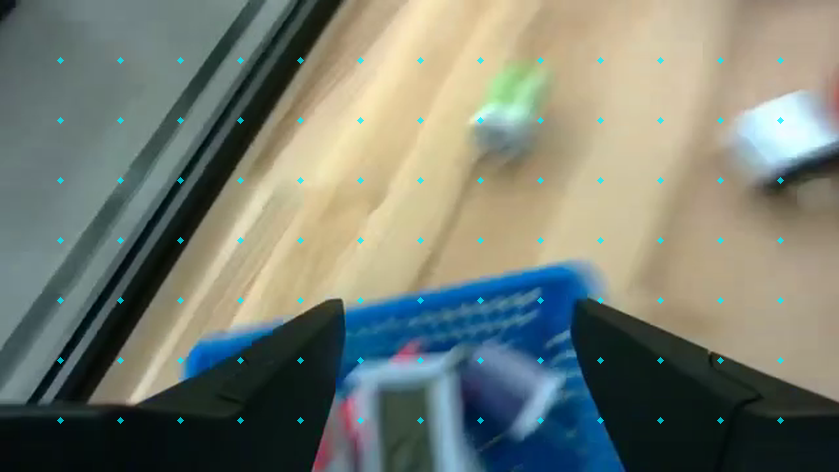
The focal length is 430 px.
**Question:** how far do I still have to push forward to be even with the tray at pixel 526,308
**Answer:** approximately 5.0 centimetres

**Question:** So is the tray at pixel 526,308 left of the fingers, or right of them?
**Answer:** right

